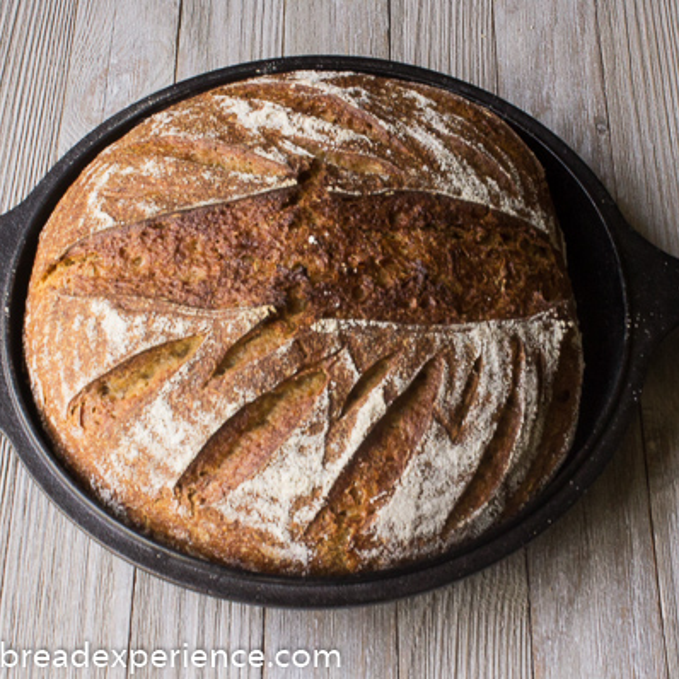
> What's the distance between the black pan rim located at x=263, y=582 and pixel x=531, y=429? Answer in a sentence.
The distance separating the black pan rim located at x=263, y=582 and pixel x=531, y=429 is roughly 12.6 cm.
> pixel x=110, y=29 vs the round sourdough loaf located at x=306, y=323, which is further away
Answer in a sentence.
Of the pair pixel x=110, y=29 and the round sourdough loaf located at x=306, y=323, the one farther out is pixel x=110, y=29.
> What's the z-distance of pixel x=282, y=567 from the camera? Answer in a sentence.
The distance from the camera to pixel x=282, y=567 comes out to 47.8 cm.
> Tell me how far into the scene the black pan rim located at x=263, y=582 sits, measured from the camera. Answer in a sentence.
From where the picture was taken, the black pan rim located at x=263, y=582 is about 47.1 cm away.
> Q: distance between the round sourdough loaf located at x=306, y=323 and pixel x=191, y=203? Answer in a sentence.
As the crow flies, the round sourdough loaf located at x=306, y=323 to pixel x=191, y=203 is 7.1 cm.
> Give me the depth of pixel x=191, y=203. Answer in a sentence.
From where the picture was taken, pixel x=191, y=203 is about 48.4 cm away.
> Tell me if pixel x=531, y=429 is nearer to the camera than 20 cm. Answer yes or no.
no
